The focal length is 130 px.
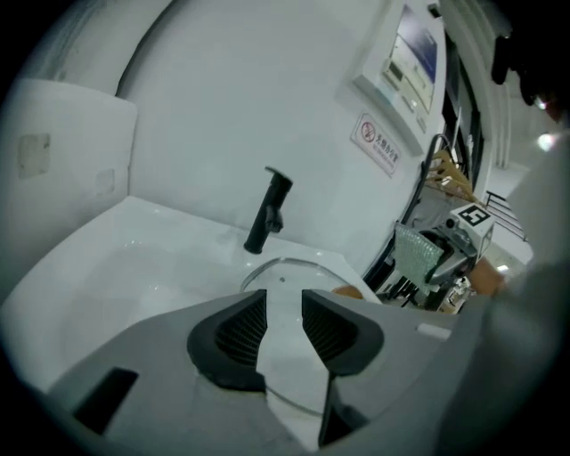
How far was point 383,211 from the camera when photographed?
487 mm

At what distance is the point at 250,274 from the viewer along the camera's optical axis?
8.70 inches

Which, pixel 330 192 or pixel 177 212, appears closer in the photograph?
pixel 177 212

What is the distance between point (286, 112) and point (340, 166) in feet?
0.72

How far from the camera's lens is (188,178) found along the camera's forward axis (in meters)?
0.29

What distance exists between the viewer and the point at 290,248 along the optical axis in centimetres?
38.6

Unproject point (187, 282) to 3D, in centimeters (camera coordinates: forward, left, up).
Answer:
(17.6, 15.5, -9.2)

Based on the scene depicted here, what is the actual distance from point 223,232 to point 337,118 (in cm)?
44.3

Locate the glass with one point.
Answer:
(295, 272)

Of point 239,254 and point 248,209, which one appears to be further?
point 248,209

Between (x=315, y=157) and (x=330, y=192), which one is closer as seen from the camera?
(x=315, y=157)

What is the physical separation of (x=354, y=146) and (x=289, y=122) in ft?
0.72

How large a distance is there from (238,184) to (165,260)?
23.6 cm

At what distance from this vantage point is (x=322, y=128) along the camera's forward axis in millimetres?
320

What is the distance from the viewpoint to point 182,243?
8.93 inches

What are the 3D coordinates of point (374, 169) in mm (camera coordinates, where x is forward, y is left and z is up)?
(408, -318, 197)

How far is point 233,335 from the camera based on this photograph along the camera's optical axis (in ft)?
0.21

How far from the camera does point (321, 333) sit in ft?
0.26
